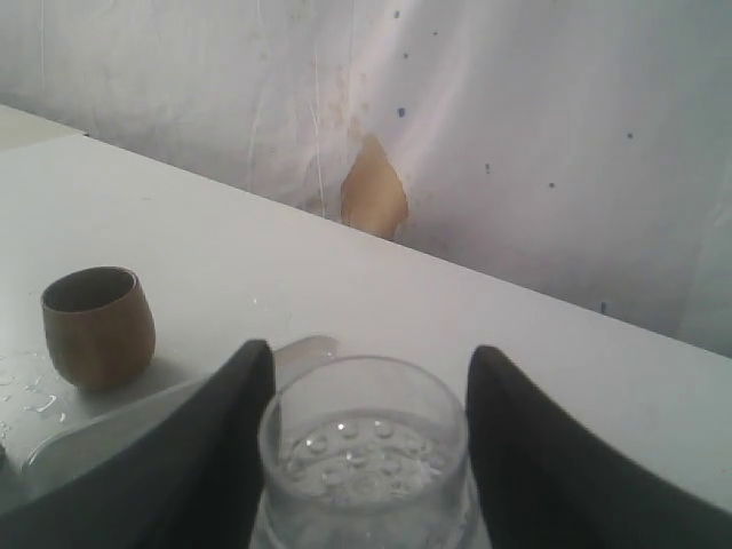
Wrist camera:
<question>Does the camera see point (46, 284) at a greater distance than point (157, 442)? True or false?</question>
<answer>True.</answer>
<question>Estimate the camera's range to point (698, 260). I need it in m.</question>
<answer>0.530 meters.</answer>
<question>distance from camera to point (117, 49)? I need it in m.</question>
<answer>0.956 meters.</answer>
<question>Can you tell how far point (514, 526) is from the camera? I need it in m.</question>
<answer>0.090 meters.</answer>
